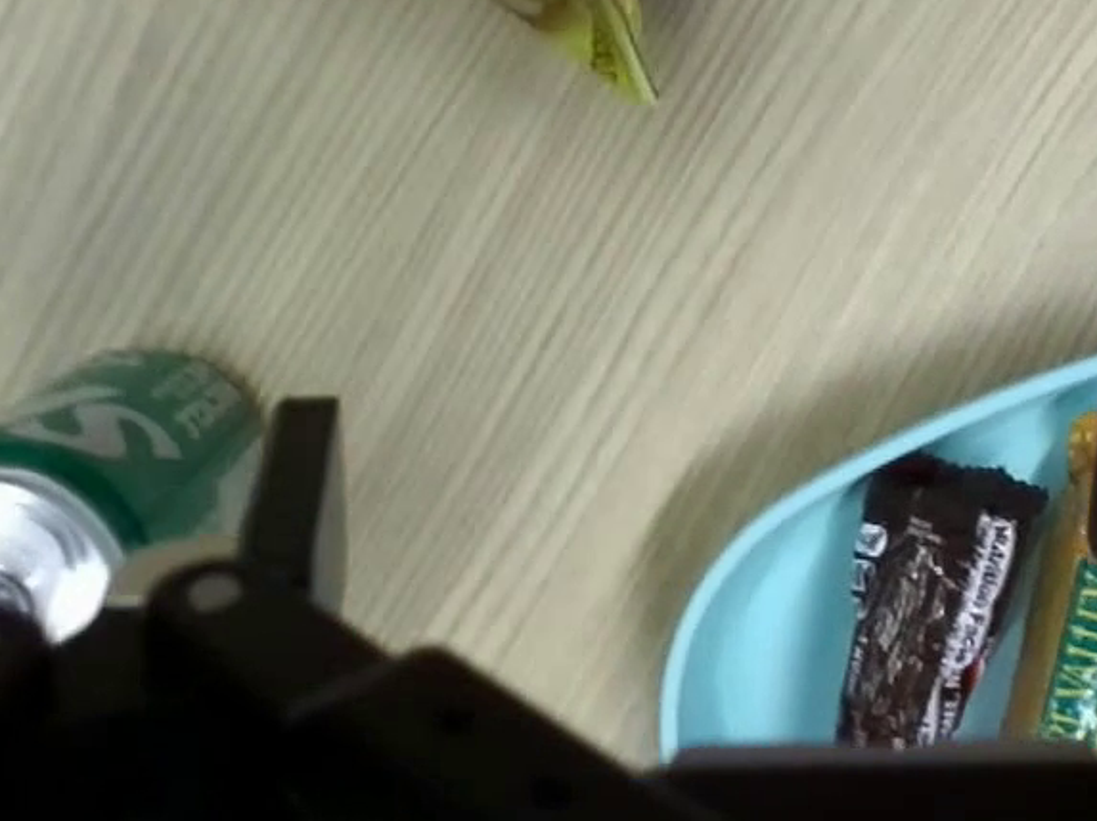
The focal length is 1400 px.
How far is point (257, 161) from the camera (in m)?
0.334
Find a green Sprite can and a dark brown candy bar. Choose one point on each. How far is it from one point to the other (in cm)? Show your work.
Green Sprite can: at (39, 517), depth: about 23.9 cm
Dark brown candy bar: at (950, 517), depth: about 29.8 cm
Offset in the image plane: about 17.7 cm
Depth offset = 29.8 - 23.9 = 5.9 cm
Distance = sqrt(offset in the image plane^2 + depth offset^2) = sqrt(17.7^2 + 5.9^2) = 18.7 cm
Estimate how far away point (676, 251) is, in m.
0.329
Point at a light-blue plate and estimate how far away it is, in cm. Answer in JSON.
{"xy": [762, 642], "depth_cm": 33.6}
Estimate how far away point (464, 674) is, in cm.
9.4
